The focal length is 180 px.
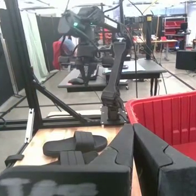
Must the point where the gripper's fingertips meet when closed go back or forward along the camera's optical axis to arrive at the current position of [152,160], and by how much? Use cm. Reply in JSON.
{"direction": "back", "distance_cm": 4.4}

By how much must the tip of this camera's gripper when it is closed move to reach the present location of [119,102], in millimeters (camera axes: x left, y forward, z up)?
(-81, 698, -2)

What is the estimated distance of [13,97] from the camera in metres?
3.869

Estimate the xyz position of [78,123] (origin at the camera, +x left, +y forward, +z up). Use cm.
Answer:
(9.3, 86.2, -12.2)

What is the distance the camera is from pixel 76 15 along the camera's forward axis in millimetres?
563

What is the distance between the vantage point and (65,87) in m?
1.291

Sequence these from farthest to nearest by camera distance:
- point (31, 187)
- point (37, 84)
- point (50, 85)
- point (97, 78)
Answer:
point (50, 85) → point (97, 78) → point (37, 84) → point (31, 187)

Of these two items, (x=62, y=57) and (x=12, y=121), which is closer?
(x=62, y=57)

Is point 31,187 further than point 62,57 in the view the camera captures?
No

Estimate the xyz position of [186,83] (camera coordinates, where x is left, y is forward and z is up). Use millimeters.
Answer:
(-1953, 3708, 307)

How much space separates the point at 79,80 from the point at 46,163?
0.760 metres

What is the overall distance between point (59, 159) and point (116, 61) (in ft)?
1.527

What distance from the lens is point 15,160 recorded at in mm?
664

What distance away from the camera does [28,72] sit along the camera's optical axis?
0.780m

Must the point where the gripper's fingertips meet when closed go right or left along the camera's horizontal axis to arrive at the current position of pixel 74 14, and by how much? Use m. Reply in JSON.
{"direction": "left", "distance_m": 0.093}

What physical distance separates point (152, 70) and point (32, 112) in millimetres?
850

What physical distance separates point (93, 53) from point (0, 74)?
3455mm

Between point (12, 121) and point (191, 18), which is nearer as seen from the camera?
point (12, 121)

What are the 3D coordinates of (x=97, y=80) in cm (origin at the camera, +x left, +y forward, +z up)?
(-0.2, 134.2, 13.3)

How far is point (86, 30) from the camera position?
58.7 cm

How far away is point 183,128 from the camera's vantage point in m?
0.607

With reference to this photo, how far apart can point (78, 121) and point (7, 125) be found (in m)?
0.346

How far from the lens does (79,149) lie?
64.0cm

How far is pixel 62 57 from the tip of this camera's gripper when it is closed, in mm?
546

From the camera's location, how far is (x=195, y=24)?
4.969 meters

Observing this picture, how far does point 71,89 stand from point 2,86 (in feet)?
9.151

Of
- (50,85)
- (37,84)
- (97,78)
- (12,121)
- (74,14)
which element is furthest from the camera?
(50,85)
